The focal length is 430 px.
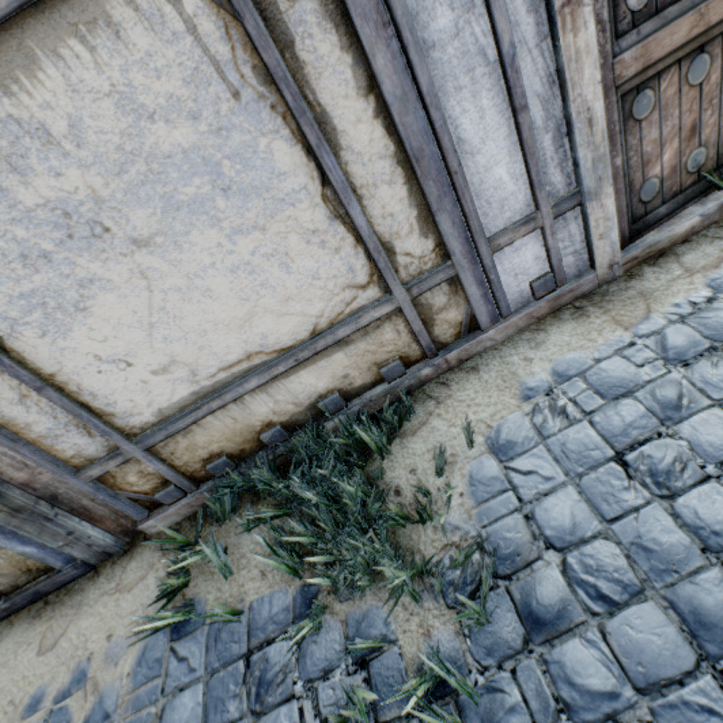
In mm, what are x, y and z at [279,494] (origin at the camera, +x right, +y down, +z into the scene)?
(-502, 815, 2811)

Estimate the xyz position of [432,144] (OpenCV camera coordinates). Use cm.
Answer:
(33, -101, 193)

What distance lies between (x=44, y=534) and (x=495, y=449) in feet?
9.04

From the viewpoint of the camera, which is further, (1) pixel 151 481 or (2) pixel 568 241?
(1) pixel 151 481

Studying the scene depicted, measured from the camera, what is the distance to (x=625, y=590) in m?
1.66

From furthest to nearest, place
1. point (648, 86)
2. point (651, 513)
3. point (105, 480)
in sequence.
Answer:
point (105, 480), point (648, 86), point (651, 513)

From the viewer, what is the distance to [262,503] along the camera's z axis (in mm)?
2823

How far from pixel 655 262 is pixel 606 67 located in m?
1.23

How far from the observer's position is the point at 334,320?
2441mm

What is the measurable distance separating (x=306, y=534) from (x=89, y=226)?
1.78 metres

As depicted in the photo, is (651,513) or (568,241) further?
(568,241)

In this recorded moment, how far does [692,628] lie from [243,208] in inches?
93.9

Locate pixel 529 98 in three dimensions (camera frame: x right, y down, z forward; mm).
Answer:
(794, -1243, 1928)

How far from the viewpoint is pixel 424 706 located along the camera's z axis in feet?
5.75

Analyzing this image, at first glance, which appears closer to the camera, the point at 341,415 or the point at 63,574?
the point at 341,415

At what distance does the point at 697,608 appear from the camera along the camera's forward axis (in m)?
1.52

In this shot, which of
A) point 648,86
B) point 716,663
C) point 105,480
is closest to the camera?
point 716,663

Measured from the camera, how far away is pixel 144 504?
2.99 m

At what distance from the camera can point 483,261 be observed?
238cm

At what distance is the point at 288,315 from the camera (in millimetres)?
2362

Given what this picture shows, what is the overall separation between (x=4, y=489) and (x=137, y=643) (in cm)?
113

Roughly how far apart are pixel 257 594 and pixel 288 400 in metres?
1.04

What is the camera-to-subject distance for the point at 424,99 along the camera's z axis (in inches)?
71.4
